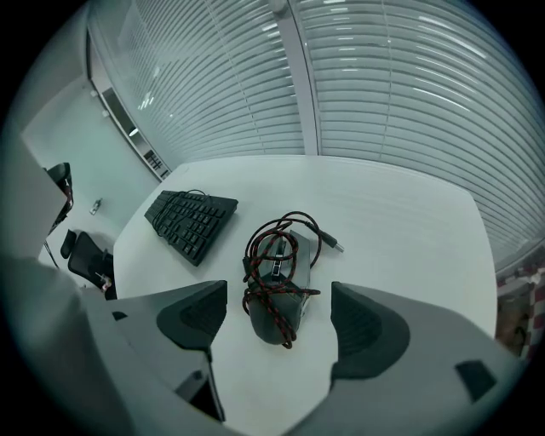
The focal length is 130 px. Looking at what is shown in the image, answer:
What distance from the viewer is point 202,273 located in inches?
8.82

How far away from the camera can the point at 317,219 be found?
0.237m

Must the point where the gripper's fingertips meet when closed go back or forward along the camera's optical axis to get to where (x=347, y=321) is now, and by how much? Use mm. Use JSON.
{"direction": "back", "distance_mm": 43}

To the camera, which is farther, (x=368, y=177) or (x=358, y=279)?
(x=368, y=177)

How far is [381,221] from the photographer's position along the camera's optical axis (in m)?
0.199

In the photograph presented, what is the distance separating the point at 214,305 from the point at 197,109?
25.08 inches

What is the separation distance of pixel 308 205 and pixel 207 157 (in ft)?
2.031

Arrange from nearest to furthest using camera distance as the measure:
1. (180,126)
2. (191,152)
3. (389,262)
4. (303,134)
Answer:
(389,262) → (303,134) → (180,126) → (191,152)

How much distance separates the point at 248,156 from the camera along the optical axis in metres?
0.473

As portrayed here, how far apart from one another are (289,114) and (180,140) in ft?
2.113

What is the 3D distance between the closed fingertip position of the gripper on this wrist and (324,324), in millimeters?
134

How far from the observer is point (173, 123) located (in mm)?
483

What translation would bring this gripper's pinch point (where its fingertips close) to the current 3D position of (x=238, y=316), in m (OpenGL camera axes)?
(-0.051, -0.108, -0.068)

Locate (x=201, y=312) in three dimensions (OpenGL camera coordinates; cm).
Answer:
(-4.4, -5.8, -6.1)

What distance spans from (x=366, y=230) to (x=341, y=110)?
0.905ft

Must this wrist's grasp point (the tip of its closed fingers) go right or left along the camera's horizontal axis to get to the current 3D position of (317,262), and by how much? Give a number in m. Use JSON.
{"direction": "right", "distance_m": 0.078}

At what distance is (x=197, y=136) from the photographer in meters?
0.507

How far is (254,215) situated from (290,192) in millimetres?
98

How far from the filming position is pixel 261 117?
1.109ft

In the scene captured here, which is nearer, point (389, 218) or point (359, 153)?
point (389, 218)

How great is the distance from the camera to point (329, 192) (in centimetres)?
26.4

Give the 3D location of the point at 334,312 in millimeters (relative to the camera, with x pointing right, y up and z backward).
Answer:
(44, -69, -76)

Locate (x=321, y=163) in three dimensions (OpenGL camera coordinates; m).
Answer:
(0.132, 0.148, -0.328)

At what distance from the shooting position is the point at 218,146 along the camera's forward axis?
0.509m

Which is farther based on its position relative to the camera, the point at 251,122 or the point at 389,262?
the point at 251,122

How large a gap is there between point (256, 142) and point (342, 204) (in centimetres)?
36.6

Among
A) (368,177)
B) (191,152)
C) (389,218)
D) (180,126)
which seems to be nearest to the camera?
(389,218)
